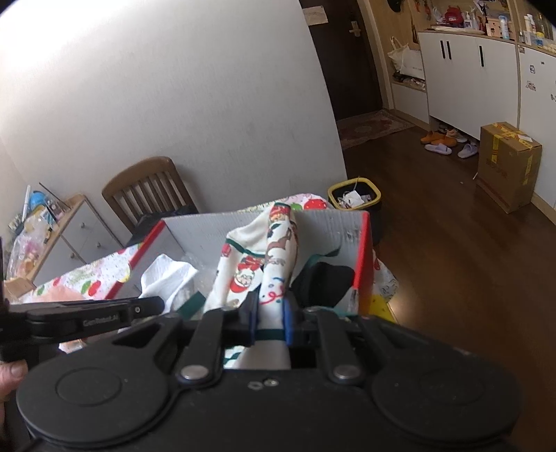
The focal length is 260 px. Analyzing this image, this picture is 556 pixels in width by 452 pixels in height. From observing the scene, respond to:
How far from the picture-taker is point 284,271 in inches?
6.06

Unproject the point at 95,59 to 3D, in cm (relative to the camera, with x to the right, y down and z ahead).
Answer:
(-74.7, -74.9, 69.9)

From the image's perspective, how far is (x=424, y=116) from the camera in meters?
1.92

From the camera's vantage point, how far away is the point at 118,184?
104.3cm

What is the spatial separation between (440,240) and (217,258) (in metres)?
1.23

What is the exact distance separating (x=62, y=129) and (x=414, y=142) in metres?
2.47

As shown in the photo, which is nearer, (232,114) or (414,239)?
(232,114)

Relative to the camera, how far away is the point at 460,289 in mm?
918

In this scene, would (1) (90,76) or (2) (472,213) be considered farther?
(2) (472,213)

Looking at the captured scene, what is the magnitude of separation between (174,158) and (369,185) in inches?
36.11

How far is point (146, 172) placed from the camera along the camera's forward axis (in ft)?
3.35

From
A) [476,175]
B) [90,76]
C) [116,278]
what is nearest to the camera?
[116,278]

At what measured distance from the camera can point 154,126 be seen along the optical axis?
95.6cm

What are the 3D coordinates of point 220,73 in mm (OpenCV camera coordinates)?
(-210, -654, 873)

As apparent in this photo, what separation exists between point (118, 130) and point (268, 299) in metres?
1.16

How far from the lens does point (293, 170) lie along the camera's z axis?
3.926ft

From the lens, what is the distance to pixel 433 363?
0.189 feet
